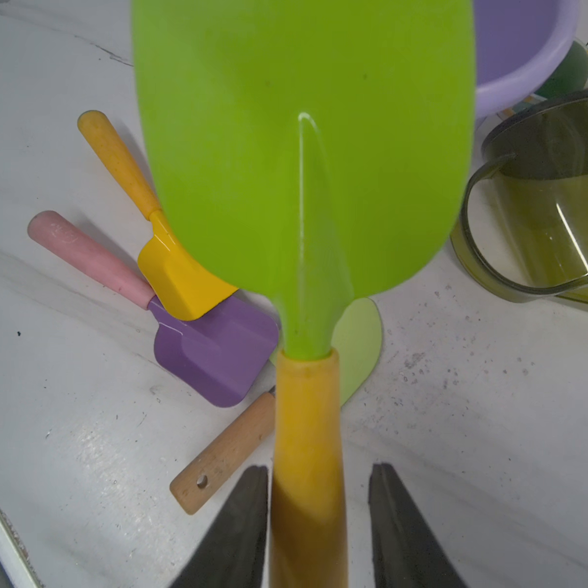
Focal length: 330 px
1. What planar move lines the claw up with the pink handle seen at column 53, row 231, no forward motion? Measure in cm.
20.1 cm to the left, 1.7 cm up
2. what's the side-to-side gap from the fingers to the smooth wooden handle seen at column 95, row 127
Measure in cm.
19.4 cm to the left
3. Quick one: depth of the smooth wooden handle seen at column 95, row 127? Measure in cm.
28.3 cm
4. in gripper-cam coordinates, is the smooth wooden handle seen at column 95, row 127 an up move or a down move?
up
